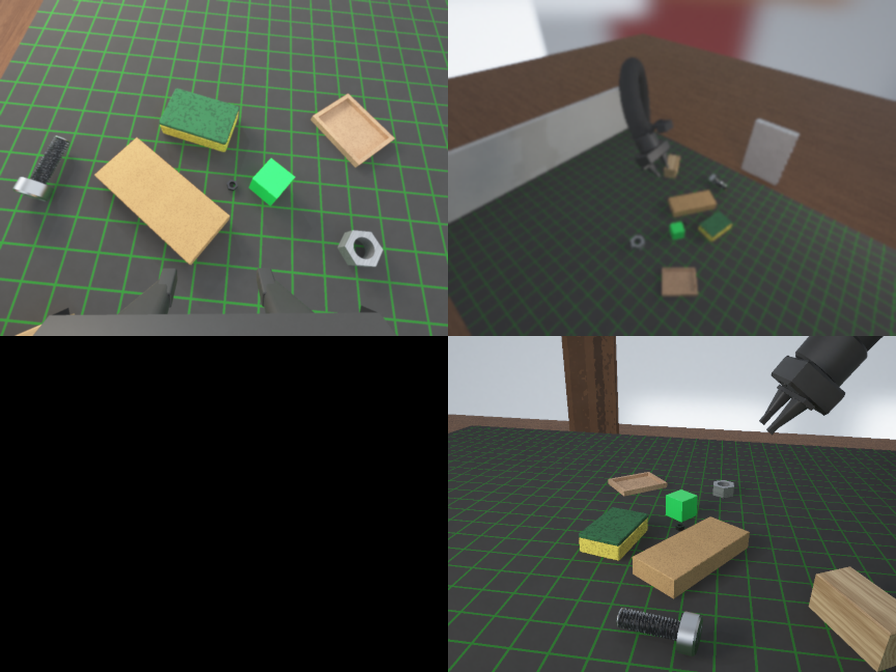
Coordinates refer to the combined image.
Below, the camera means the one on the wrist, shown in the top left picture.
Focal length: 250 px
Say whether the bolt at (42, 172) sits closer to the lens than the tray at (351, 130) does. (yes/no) Yes
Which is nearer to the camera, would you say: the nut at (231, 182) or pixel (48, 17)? nut at (231, 182)
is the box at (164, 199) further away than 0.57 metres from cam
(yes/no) No
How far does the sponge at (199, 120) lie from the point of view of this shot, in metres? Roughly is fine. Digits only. 0.34
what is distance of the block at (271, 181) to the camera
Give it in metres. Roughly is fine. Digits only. 0.30
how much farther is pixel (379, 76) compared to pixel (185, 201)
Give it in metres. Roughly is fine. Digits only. 0.12
